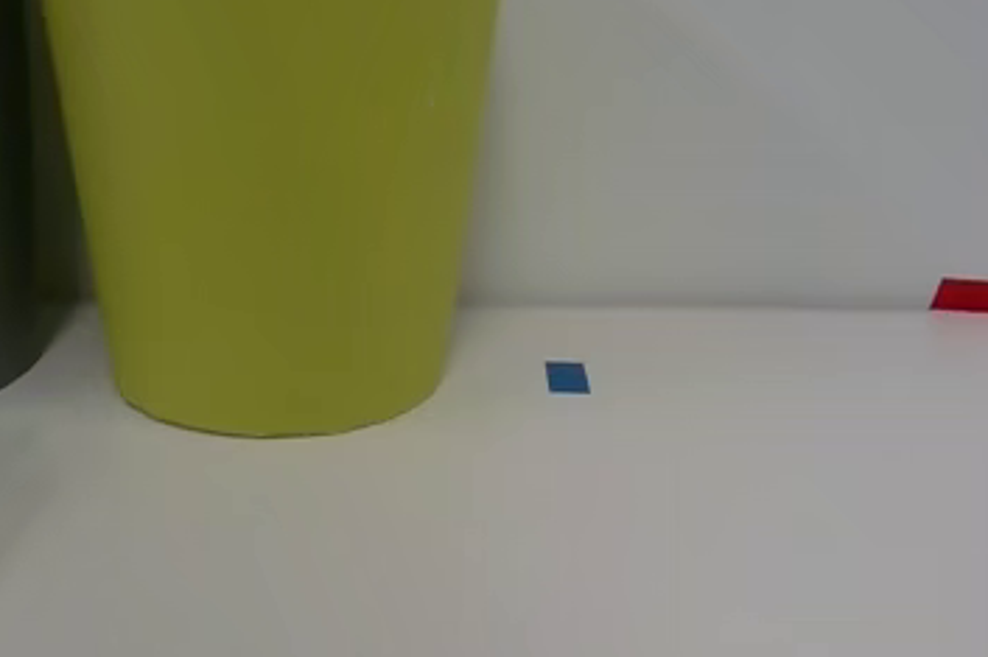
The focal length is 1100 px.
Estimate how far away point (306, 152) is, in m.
0.401
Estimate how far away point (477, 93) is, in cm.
44.5
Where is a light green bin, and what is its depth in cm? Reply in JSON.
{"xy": [275, 88], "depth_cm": 38.6}
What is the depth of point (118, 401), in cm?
49.6
